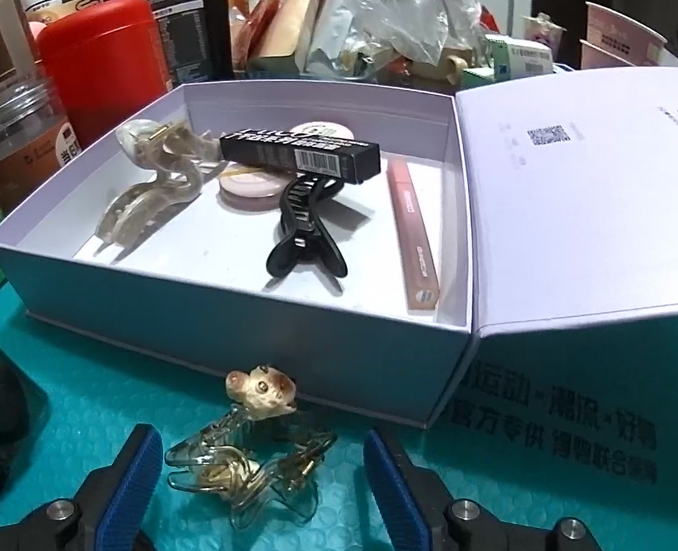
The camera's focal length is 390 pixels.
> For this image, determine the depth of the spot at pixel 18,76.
7.0 in.
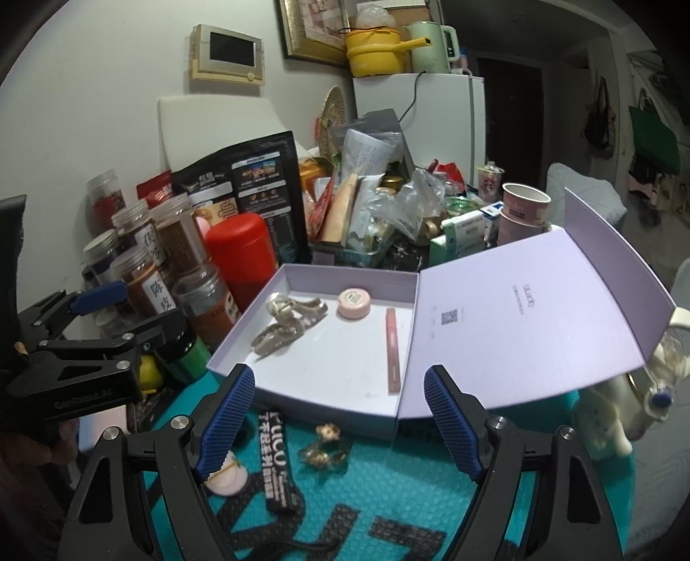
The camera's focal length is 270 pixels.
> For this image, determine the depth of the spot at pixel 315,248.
20.2 in.
